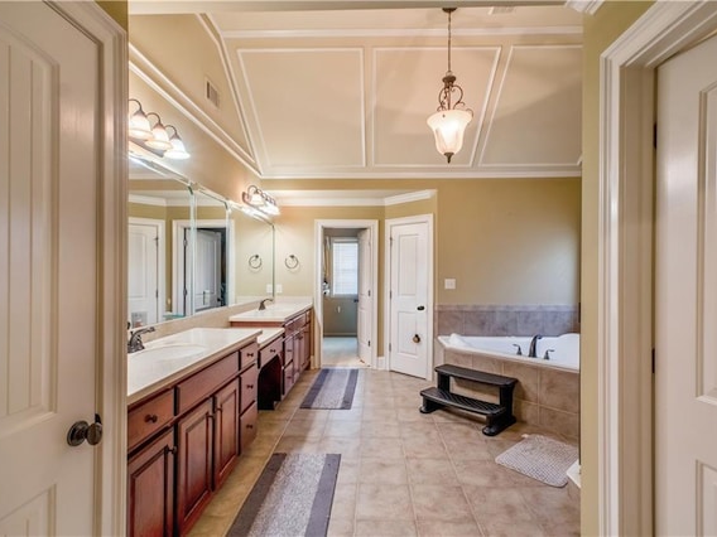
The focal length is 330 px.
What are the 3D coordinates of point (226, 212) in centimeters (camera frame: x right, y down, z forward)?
(-125, -53, 316)

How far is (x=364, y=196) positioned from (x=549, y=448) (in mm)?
3295

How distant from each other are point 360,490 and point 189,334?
1.52 meters

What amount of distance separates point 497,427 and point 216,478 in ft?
7.04

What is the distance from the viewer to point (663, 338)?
1.02 m

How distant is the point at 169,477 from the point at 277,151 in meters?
3.27

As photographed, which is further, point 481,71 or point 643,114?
point 481,71

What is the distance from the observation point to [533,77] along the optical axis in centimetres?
299

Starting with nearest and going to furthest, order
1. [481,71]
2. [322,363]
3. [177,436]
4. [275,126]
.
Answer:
[177,436], [481,71], [275,126], [322,363]

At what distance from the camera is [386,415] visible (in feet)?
10.0

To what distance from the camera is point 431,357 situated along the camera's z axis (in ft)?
13.1

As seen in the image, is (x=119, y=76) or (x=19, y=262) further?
(x=119, y=76)

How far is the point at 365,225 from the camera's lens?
451 cm

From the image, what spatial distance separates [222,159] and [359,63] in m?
1.51

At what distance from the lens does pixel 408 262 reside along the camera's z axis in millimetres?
4269

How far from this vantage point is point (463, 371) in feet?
10.4

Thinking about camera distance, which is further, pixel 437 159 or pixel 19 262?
pixel 437 159

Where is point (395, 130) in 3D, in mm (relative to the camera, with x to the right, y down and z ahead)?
(406, -1489, 3553)

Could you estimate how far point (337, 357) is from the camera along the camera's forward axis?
514 cm

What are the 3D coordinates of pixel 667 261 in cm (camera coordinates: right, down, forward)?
(96, -2, 100)

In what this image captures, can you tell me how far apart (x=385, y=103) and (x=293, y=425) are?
313cm

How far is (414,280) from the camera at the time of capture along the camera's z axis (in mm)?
4193

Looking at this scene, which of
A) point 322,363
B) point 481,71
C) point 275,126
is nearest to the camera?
point 481,71
